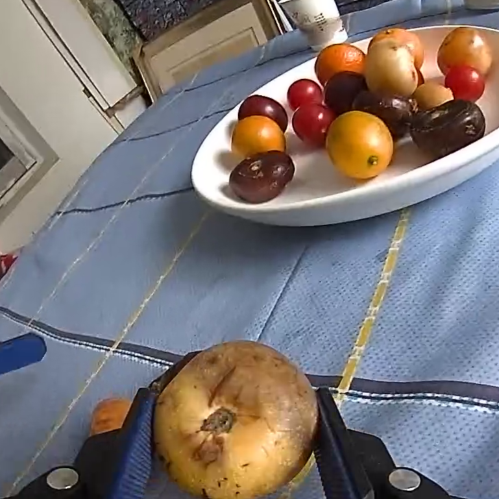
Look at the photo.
Which half of the photo would a careless crop have to discard to lose the orange fruit at 360,142, right or left?
A) left
B) right
-> B
If this photo were flipped top-to-bottom, on which side would the orange fruit at 360,142 appear, right or left?
A) right
B) left
-> A
